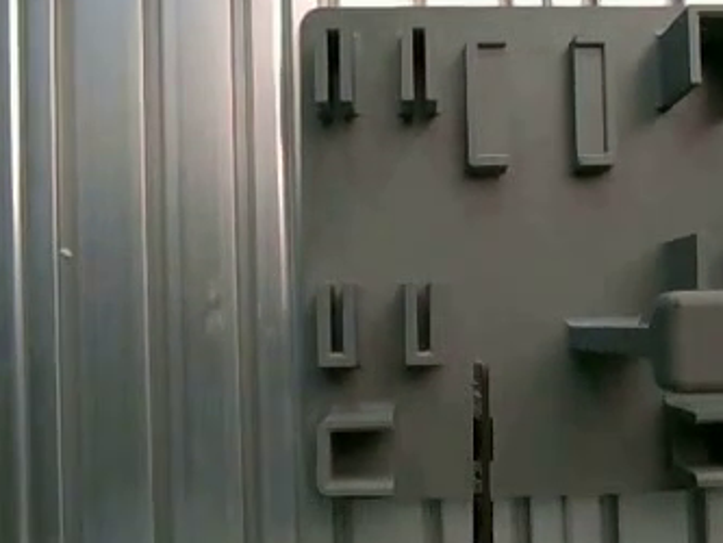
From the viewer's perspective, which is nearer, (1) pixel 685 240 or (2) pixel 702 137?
(1) pixel 685 240

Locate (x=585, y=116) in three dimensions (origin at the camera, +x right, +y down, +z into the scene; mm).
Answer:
(97, -67, 370)

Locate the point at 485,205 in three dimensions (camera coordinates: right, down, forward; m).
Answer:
(0.055, -0.029, 0.378)

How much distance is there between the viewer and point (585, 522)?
0.371 meters

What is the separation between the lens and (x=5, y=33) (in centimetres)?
40.0

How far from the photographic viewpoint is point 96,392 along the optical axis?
0.386 meters

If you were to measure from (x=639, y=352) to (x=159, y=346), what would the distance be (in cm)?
21.4

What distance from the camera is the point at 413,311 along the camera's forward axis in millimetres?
355

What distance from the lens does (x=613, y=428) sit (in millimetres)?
369

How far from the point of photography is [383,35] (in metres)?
0.386

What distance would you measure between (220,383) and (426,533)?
0.112 metres

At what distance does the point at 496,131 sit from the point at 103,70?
0.177m

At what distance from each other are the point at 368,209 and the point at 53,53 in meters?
0.158

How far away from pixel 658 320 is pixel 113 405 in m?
0.245

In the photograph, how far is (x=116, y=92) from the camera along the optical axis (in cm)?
39.5

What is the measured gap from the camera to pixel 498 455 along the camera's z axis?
0.371 metres

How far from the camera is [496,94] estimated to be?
0.373 m

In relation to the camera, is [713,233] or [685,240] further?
[713,233]

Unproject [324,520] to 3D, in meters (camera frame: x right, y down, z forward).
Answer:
(-0.016, 0.109, 0.377)

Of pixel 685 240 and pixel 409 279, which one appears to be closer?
pixel 685 240
